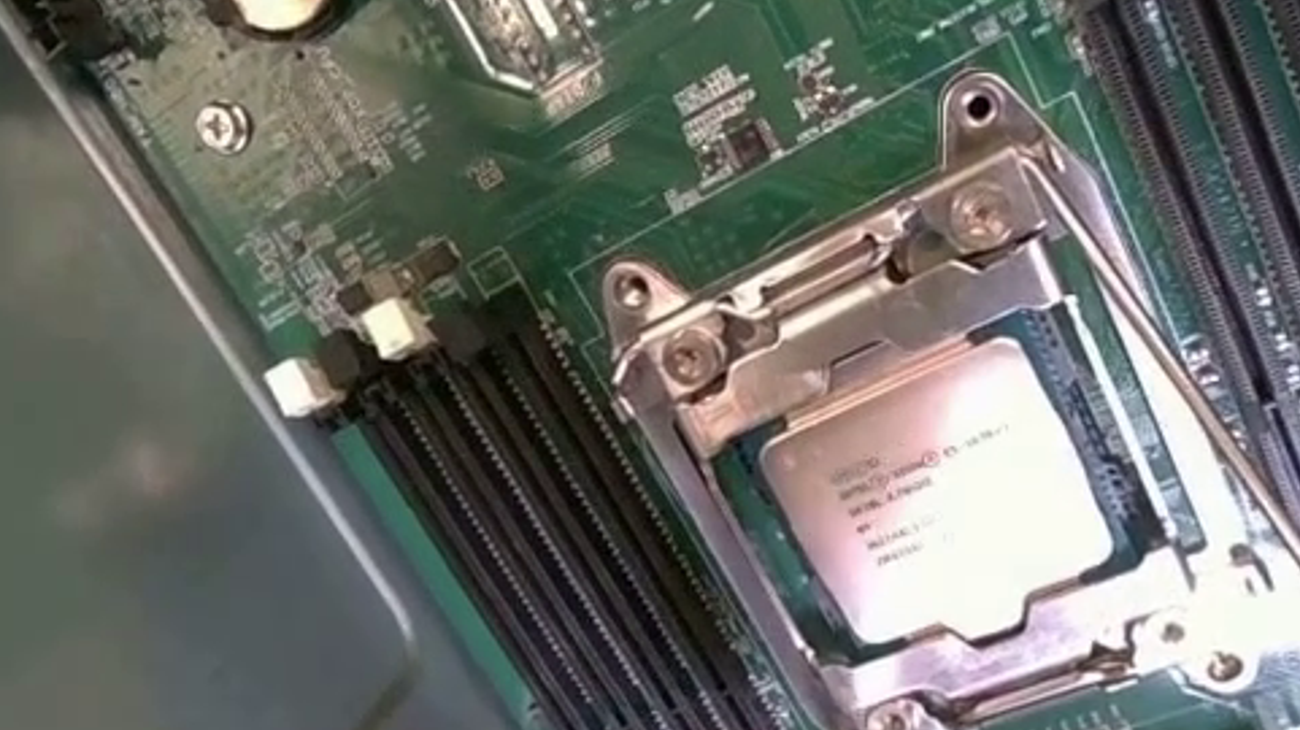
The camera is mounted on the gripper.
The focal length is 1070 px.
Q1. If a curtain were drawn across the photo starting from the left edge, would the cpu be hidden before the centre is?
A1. no

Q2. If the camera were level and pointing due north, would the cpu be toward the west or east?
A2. east

